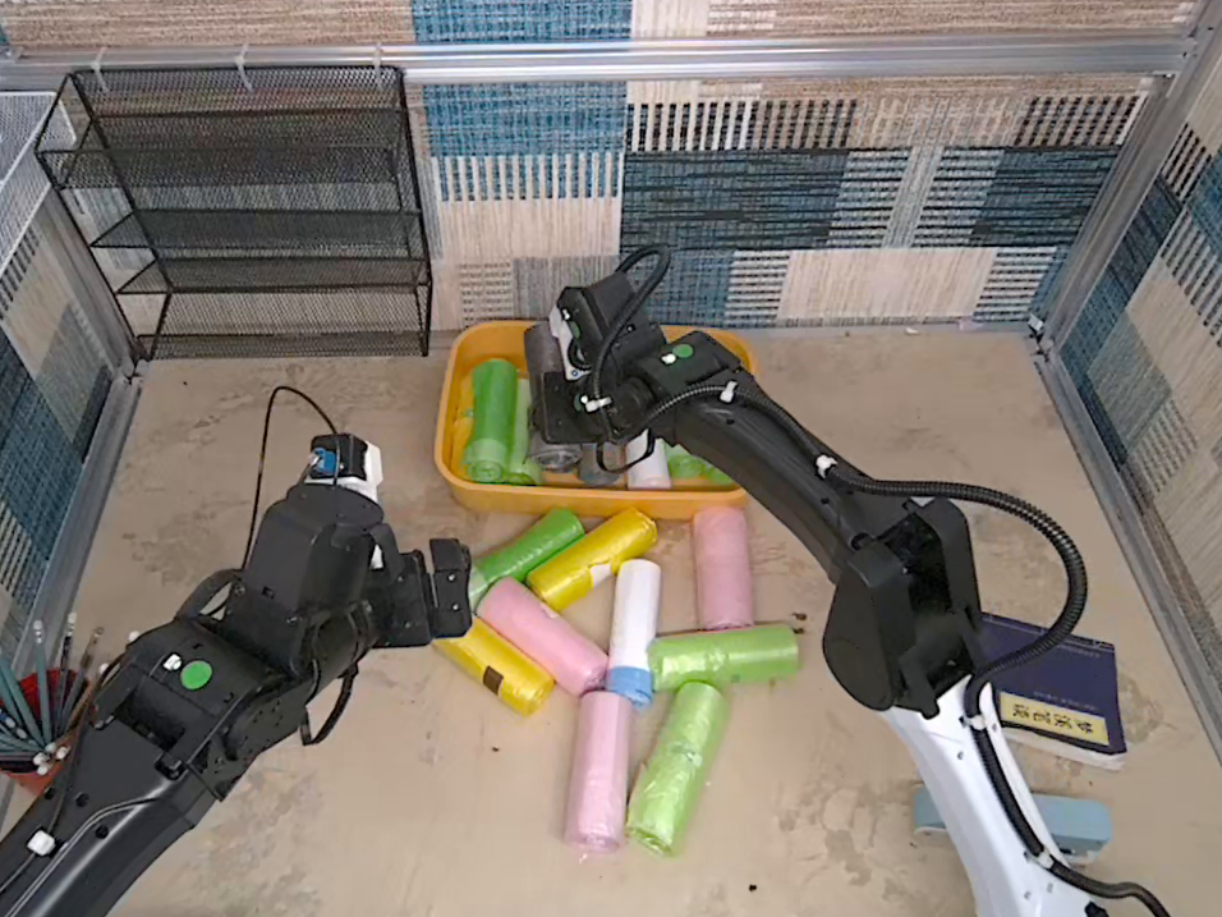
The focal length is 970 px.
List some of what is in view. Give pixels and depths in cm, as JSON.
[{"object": "large yellow bag roll", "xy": [460, 418], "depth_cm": 109.4}, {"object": "black mesh shelf rack", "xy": [242, 201], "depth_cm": 111.3}, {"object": "pink roll", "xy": [601, 720], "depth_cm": 89.1}]
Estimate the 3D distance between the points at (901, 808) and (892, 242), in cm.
65.6
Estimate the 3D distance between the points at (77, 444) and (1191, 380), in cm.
124.8
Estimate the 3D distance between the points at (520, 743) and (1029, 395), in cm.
75.5
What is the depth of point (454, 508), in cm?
106.0
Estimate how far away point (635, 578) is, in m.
0.978
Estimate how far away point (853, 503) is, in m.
0.643
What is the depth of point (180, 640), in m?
0.523
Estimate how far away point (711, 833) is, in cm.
85.4
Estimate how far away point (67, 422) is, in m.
1.138
